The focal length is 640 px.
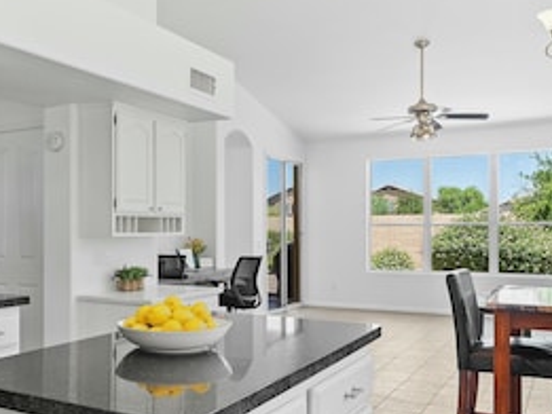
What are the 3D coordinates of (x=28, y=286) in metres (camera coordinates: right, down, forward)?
(-1.79, 0.57, 4.43)

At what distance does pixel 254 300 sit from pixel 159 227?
2.26 metres

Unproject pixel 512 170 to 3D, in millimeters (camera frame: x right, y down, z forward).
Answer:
(3226, -479, 9535)

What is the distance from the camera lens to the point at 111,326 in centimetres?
412

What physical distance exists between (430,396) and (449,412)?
1.47ft

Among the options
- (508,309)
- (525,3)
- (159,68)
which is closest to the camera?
(508,309)

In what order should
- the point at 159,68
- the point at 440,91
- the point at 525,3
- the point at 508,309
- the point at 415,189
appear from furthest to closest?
the point at 415,189 → the point at 440,91 → the point at 525,3 → the point at 159,68 → the point at 508,309

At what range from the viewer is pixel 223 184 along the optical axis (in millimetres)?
8136

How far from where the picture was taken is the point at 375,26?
6.34 m

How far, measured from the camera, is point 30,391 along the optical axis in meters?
1.30

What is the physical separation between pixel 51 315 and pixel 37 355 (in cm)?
272

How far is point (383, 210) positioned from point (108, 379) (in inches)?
350

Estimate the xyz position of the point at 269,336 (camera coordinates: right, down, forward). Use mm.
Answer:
(-27, 417, 2038)

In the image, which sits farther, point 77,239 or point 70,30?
point 77,239

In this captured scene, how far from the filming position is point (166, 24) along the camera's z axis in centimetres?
627

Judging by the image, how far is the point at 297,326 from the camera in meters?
2.25

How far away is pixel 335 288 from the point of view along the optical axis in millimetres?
10267

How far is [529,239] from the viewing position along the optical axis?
9359mm

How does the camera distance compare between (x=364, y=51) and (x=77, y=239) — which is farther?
(x=364, y=51)

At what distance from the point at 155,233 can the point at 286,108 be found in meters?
4.54

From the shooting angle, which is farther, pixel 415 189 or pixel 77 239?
pixel 415 189

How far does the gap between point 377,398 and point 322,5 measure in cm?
344

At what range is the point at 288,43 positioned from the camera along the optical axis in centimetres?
677
